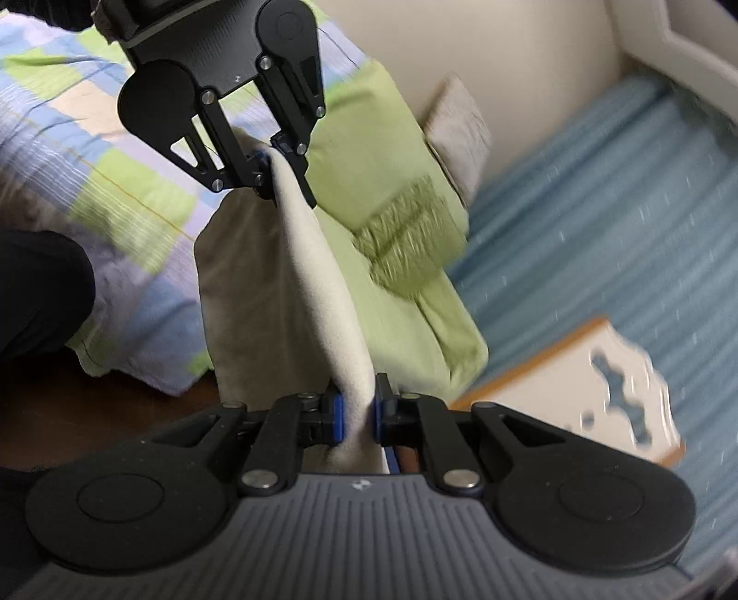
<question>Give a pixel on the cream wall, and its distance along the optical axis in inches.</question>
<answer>[507, 50], 46 inches</answer>
